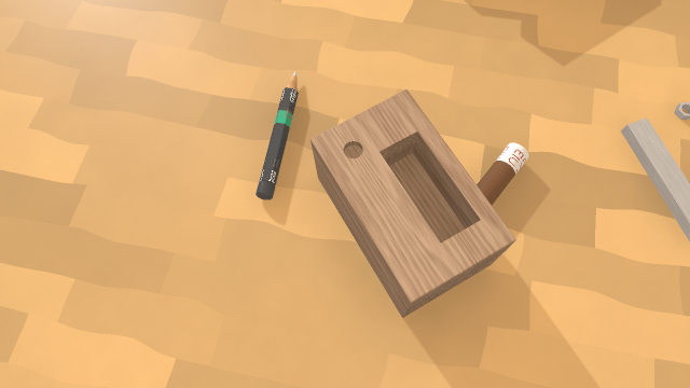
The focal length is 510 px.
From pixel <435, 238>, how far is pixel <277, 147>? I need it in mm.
Around 121 millimetres.
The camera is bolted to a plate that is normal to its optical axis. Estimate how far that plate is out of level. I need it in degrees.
Around 21°.
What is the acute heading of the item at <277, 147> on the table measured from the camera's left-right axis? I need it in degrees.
Around 80°.
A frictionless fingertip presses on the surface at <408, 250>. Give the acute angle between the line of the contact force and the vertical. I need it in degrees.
Around 0°.
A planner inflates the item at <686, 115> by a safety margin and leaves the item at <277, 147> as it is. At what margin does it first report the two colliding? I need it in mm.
Around 242 millimetres.
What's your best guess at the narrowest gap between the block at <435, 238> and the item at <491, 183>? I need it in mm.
Around 5 millimetres.
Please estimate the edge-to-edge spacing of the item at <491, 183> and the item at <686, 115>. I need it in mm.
Around 105 millimetres.
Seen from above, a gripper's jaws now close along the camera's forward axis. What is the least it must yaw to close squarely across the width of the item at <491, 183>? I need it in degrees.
Around 50°.
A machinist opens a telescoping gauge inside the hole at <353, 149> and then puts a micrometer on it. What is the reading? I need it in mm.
Around 10 millimetres.
